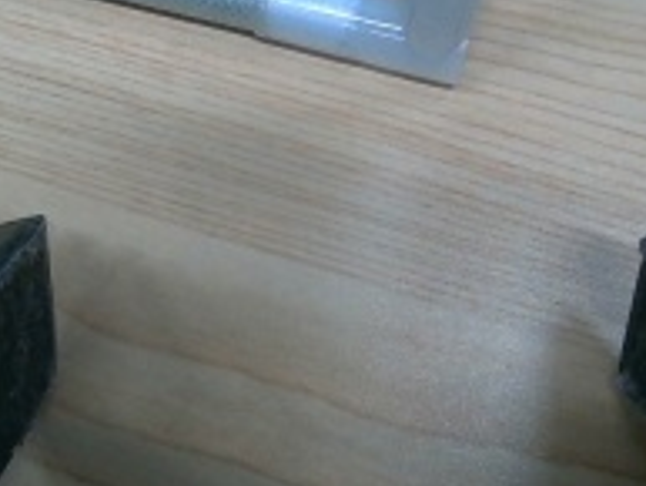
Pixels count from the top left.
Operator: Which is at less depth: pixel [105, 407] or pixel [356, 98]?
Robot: pixel [105, 407]
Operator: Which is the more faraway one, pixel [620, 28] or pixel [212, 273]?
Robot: pixel [620, 28]
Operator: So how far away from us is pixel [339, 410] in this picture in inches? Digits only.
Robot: 4.0
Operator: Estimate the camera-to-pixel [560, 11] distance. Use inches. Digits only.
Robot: 5.4
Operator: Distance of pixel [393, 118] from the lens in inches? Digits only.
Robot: 4.9
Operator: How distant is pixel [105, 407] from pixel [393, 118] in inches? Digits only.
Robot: 2.6
